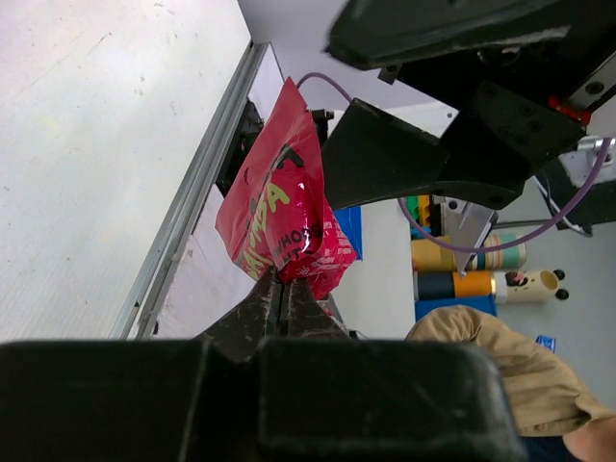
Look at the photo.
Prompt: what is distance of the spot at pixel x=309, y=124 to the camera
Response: It's roughly 4.9 inches from the lens.

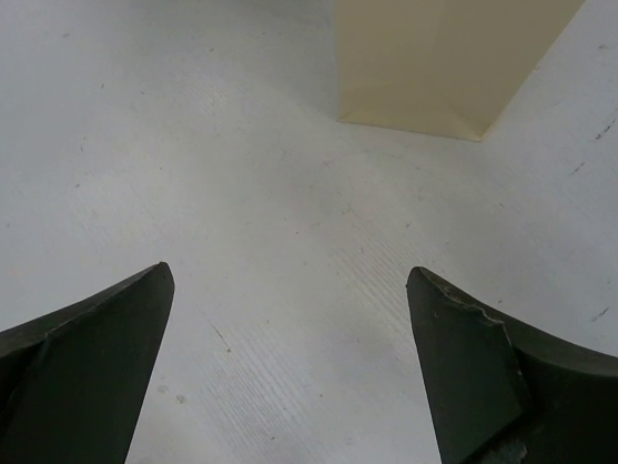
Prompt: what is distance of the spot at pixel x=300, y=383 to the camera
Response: It's roughly 11.9 inches from the lens.

